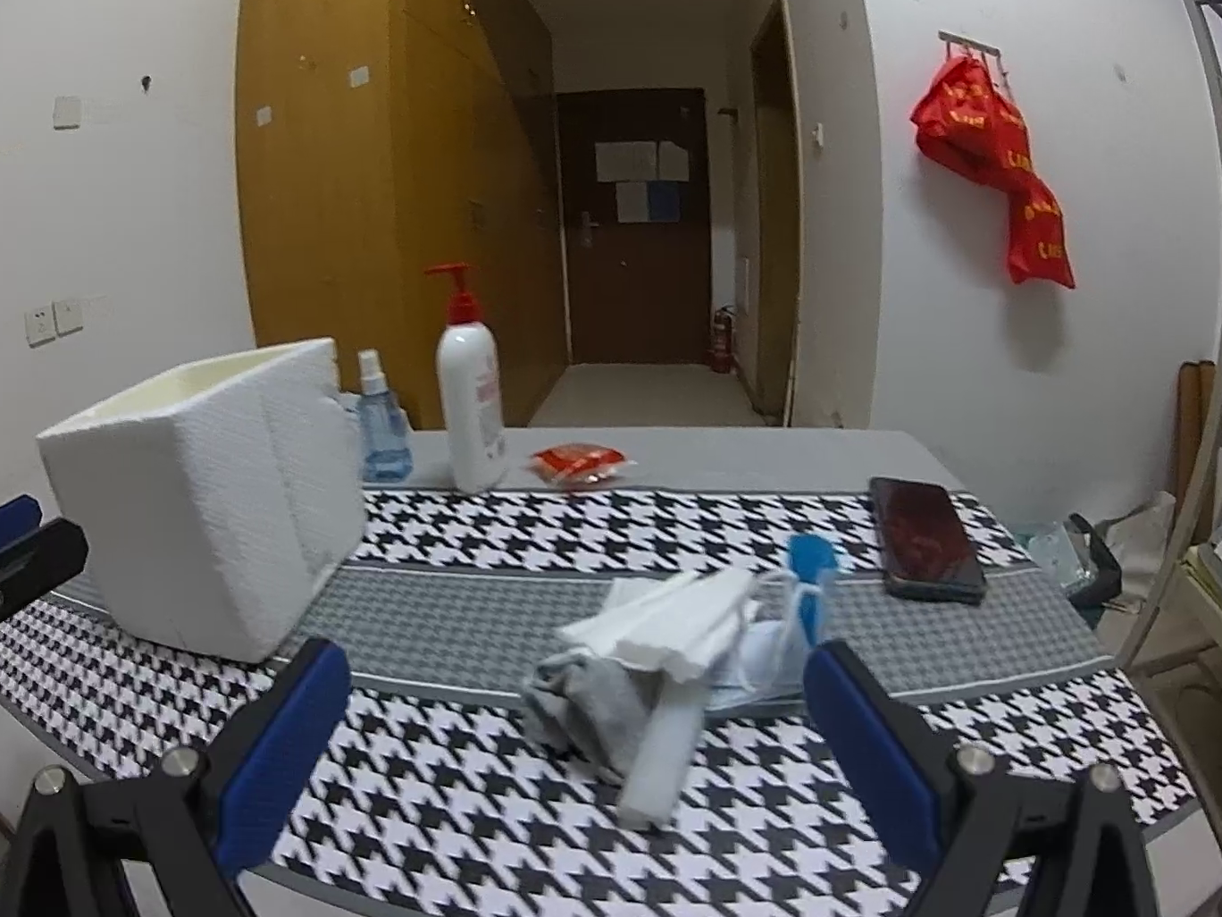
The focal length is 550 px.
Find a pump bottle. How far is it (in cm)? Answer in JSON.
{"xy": [472, 406], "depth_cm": 45.1}
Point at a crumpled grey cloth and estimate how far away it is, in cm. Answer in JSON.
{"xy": [575, 696], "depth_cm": 21.3}
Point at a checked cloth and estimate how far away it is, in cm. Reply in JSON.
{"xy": [486, 817], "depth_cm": 20.1}
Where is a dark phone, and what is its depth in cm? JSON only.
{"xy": [928, 540], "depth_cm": 34.4}
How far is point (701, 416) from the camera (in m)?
2.911
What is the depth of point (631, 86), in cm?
309.0
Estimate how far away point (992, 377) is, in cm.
115.0
